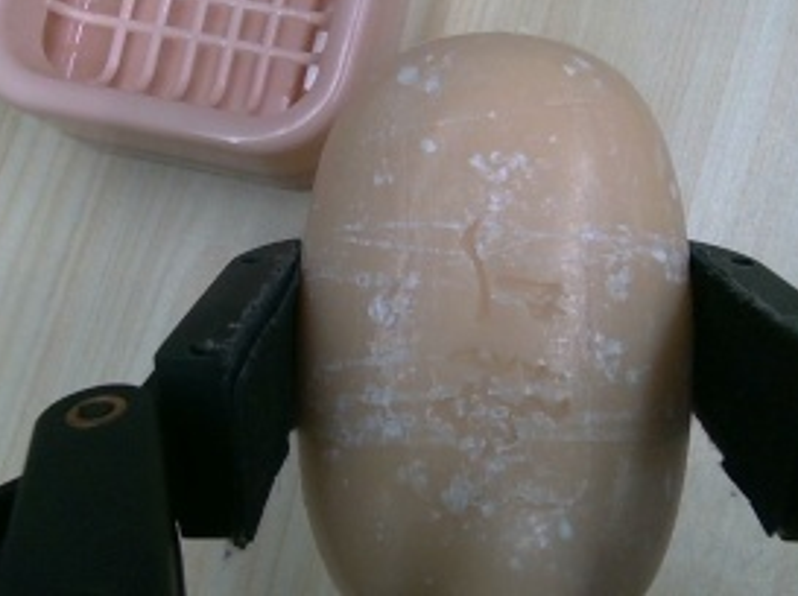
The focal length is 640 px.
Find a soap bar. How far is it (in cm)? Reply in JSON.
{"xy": [495, 308], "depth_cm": 7.4}
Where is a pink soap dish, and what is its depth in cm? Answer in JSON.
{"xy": [130, 21], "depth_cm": 14.7}
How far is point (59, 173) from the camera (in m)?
0.160
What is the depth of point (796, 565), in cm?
14.7
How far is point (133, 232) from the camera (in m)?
0.158
